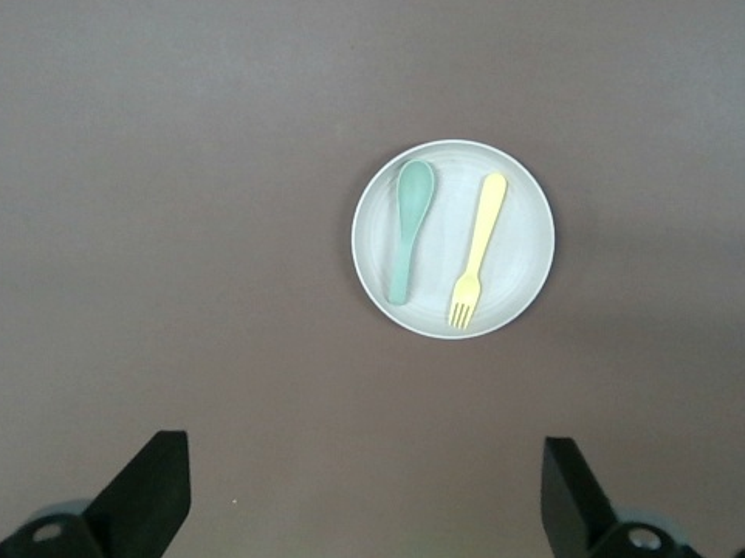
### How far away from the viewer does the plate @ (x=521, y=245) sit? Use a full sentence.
The plate @ (x=521, y=245) lies at roughly 24.1 inches from the camera.

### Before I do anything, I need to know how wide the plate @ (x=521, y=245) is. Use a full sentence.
In reality, the plate @ (x=521, y=245) is 8.0 inches wide.

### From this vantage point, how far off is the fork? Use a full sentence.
The fork appears at a camera distance of 24.2 inches.

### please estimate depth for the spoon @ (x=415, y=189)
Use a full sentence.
The camera's distance to the spoon @ (x=415, y=189) comes out to 23.5 inches.

